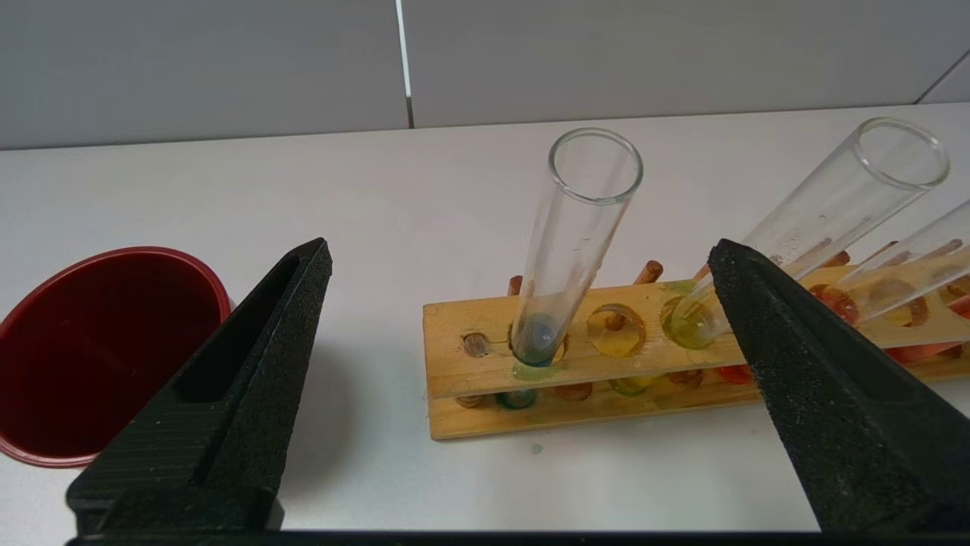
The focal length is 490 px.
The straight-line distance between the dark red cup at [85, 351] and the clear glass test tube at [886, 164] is 27.5 centimetres.
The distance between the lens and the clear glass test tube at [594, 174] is 10.8 centimetres.
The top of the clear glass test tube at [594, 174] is 18.5 centimetres above the work surface.
